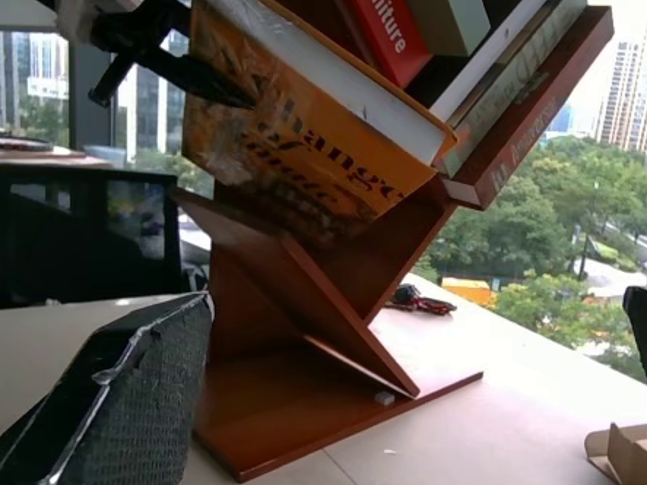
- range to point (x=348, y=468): 43.0 cm
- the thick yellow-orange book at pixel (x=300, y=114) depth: 36.3 cm
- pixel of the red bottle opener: No red bottle opener in view
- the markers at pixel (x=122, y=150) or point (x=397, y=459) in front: No markers visible
